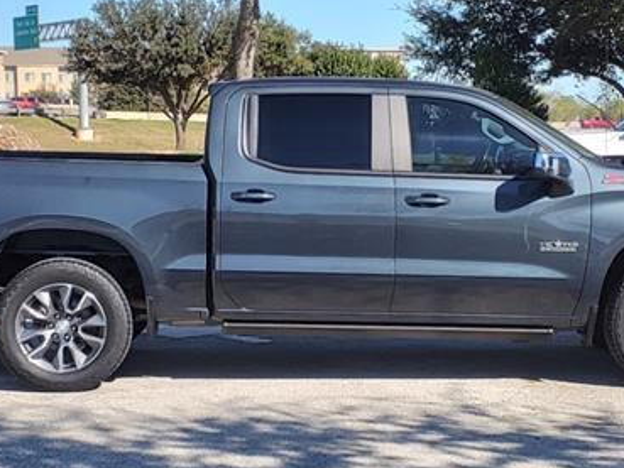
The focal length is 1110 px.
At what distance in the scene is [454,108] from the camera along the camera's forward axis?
7.14 m

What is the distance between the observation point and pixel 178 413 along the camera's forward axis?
21.5 feet

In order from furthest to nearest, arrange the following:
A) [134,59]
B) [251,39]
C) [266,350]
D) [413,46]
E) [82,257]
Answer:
[134,59]
[413,46]
[251,39]
[266,350]
[82,257]

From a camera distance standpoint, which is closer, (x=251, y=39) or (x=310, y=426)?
(x=310, y=426)

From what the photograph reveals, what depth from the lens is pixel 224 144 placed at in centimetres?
712

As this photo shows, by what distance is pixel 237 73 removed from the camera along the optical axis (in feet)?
48.9

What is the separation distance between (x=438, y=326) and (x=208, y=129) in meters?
1.94

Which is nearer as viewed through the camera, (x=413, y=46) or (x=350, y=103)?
(x=350, y=103)

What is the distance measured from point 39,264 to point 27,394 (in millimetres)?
833

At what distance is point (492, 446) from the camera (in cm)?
574

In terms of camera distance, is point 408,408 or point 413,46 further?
point 413,46

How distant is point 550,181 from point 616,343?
43.5 inches

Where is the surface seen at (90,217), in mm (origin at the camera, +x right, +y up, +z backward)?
(-1383, 105, -7005)

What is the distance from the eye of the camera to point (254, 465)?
5458 millimetres

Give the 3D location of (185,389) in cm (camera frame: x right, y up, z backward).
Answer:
(-82, -101, -722)

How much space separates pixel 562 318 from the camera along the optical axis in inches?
277

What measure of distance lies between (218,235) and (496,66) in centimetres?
2094

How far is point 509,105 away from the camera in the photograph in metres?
7.25

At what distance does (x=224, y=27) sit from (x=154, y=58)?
2841 mm

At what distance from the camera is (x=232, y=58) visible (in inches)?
587

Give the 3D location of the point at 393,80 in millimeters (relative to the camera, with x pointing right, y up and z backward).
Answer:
(531, 1005, -7293)

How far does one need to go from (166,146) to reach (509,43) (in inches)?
1259

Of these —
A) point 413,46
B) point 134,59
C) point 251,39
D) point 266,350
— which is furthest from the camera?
point 134,59
